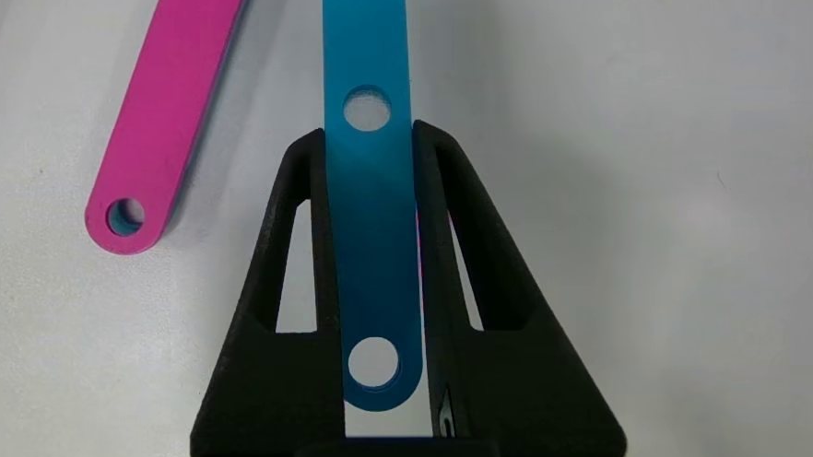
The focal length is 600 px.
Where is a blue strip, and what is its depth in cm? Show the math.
Position in the image: (365, 21)
Edges: (327, 137), (410, 133)
Size in the image = sqrt((410 - 327)^2 + (137 - 133)^2) = 83 px
True size: about 1.8 cm
Distance = focal length * true size / size in the image = 600 * 1.8 / 83 = 13.0 cm
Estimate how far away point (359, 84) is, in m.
0.131
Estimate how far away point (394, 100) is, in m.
0.130
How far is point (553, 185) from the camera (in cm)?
16.5
